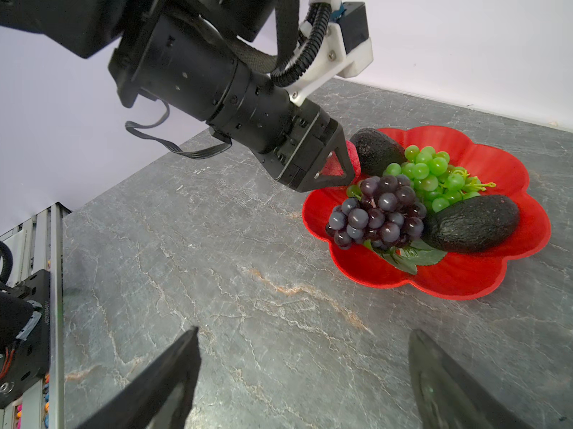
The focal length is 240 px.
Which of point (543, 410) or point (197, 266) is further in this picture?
point (197, 266)

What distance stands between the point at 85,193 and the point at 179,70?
2.066ft

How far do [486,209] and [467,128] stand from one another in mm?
235

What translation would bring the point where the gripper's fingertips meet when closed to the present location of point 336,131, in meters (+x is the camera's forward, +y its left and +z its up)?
(0.092, -0.035, 0.110)

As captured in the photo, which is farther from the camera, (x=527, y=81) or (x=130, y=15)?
(x=527, y=81)

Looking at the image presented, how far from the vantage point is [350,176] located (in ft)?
0.772

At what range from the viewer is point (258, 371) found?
0.832 ft

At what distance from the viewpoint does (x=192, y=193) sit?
482 millimetres

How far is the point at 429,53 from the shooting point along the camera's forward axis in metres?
0.428

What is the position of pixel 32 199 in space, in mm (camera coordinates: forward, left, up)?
(571, 559, 33)

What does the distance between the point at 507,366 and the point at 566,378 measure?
0.039 metres

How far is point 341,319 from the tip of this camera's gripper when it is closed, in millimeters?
183

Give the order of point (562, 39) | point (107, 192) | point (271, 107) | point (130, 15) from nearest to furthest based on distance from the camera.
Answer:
point (130, 15) < point (271, 107) < point (562, 39) < point (107, 192)

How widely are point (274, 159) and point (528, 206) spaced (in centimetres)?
25.8

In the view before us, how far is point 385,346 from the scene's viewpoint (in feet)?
0.764

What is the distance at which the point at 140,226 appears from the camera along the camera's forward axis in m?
0.461

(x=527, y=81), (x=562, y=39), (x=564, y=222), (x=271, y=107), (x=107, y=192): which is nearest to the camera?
(x=271, y=107)

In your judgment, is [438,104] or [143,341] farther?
[438,104]

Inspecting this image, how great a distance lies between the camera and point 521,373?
19.2 cm

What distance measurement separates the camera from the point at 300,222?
0.360m

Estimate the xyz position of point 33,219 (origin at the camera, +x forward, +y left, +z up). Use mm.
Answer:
(581, 566, -10)

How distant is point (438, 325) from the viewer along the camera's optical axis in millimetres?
230

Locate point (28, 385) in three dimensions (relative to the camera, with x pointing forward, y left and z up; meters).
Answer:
(0.321, 0.310, -0.194)

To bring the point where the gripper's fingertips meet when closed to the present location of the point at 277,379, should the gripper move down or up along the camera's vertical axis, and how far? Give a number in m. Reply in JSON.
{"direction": "down", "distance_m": 0.105}

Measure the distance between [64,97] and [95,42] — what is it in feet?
1.750

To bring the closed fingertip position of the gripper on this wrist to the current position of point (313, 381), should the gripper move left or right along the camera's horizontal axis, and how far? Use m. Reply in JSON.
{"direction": "right", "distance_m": 0.021}

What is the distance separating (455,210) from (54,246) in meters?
0.671
